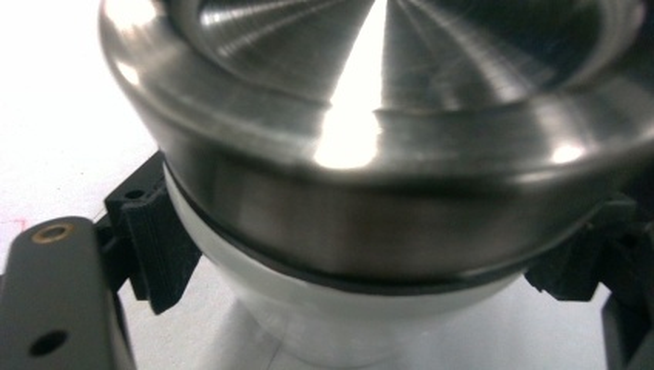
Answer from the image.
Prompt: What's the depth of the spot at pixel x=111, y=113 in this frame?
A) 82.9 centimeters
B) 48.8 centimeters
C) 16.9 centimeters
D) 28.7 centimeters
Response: C

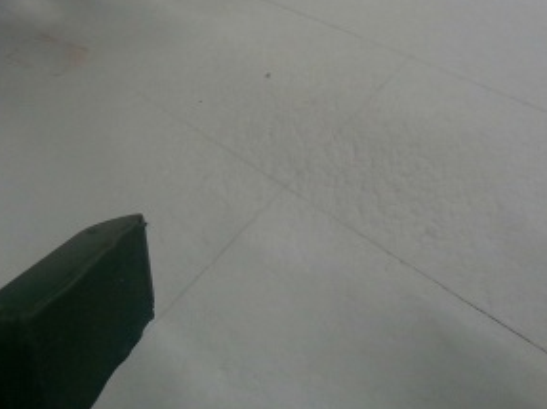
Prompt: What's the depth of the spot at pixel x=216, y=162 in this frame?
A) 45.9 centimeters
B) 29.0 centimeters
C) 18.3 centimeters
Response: C

